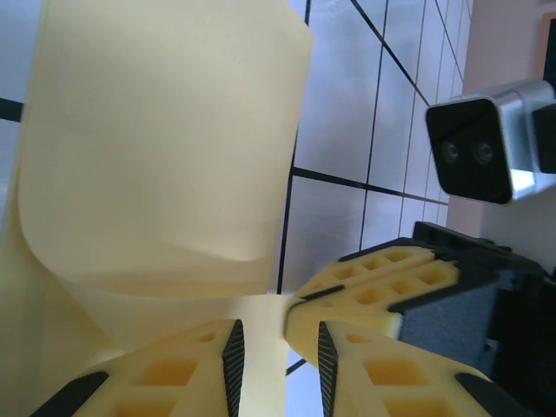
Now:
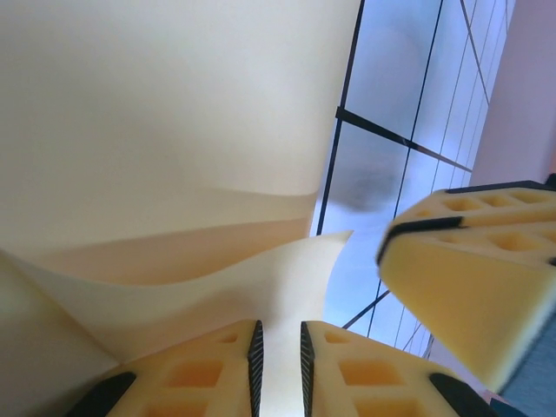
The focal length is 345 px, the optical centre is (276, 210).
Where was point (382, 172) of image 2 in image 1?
[340, 213]
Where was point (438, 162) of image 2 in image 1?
[403, 200]
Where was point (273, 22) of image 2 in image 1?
[226, 118]
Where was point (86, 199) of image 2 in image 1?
[102, 246]
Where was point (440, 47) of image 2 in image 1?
[385, 106]
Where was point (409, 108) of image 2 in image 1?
[360, 158]
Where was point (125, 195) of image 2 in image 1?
[127, 243]
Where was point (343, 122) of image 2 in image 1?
[295, 177]
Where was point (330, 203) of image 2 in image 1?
[290, 241]
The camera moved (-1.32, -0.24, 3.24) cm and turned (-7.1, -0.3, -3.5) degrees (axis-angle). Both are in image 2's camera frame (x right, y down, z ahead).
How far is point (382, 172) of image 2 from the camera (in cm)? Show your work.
Match in image 1: (340, 213)
Lens distortion: small
With the camera's turn undone = (340, 213) rotated by (7.1, 0.3, 3.5) degrees = (343, 174)
Shift in x = 343 - 382 = -39 px
Pixels from centre = 343 - 276 = 67 px
Depth = (focal length · move right - pixels from centre · move ahead) / shift = (345 · (-1.32) - 67 · 3.24) / (-39) = (-455.4 - 217.08) / (-39) = -672.48 / (-39) = 17.2 cm
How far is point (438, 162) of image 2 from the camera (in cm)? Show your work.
Match in image 1: (403, 200)
Lens distortion: small
With the camera's turn undone = (403, 200) rotated by (7.1, 0.3, 3.5) degrees = (408, 165)
Shift in x = 408 - 438 = -30 px
Pixels from centre = 408 - 276 = 132 px
Depth = (focal length · move right - pixels from centre · move ahead) / shift = (345 · (-1.32) - 132 · 3.24) / (-30) = (-455.4 - 427.68) / (-30) = -883.08 / (-30) = 29.4 cm
